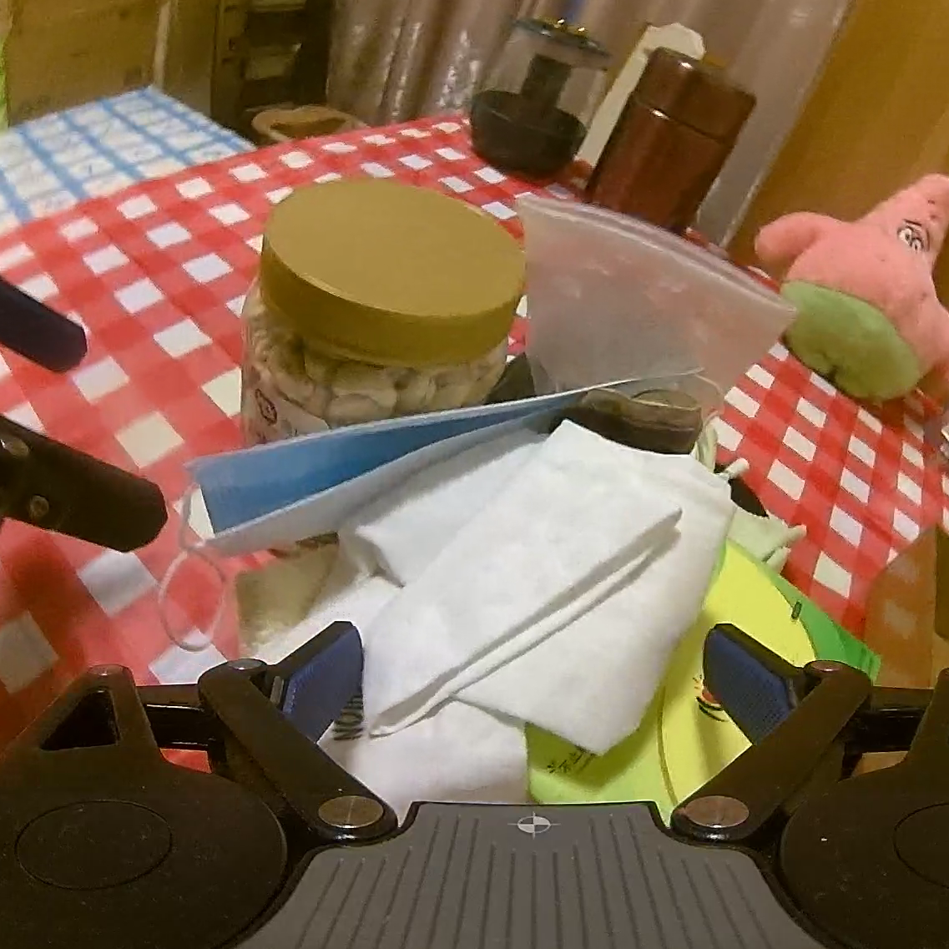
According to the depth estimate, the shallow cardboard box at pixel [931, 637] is 246 millimeters from the camera.
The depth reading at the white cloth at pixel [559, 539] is 158 millimeters.
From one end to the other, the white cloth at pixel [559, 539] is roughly 92 millimeters.
